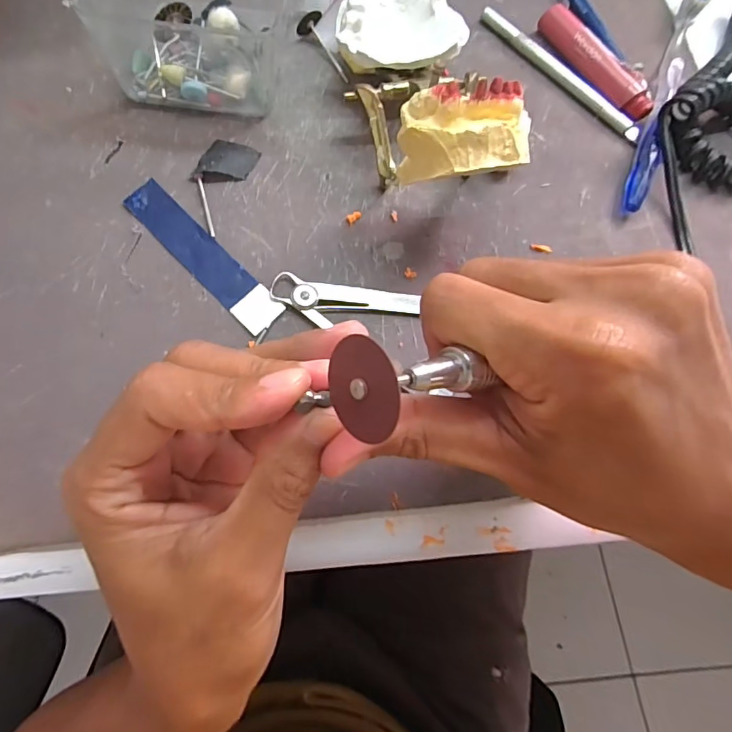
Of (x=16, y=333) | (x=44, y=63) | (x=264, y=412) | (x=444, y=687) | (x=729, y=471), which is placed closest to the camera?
(x=264, y=412)

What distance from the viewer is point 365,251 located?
24.8 cm

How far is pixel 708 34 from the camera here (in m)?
0.331

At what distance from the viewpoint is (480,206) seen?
265mm

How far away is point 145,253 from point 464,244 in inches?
6.55

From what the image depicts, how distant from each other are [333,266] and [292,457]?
0.433ft

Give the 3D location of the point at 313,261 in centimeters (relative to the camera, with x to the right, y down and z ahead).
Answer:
(-2.8, -5.5, 24.2)

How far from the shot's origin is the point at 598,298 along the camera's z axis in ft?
0.440

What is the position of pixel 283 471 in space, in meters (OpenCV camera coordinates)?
(-0.024, 0.028, 0.136)

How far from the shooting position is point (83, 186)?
0.753 feet

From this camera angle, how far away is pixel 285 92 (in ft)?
0.859

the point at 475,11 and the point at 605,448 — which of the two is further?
the point at 475,11

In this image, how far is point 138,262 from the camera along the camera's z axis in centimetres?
22.6

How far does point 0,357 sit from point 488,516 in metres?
0.234

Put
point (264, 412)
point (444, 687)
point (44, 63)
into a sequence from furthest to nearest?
point (444, 687) > point (44, 63) > point (264, 412)

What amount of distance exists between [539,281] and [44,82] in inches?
11.41

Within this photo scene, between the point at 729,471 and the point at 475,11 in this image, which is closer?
the point at 729,471

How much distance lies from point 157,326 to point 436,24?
0.729 ft

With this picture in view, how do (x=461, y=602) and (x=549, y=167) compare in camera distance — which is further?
(x=461, y=602)

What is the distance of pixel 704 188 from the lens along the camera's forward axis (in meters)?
0.290

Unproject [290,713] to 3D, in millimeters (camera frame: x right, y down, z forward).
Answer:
(-60, 251, 385)

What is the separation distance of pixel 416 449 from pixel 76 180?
0.738 feet

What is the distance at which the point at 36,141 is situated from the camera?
231 mm
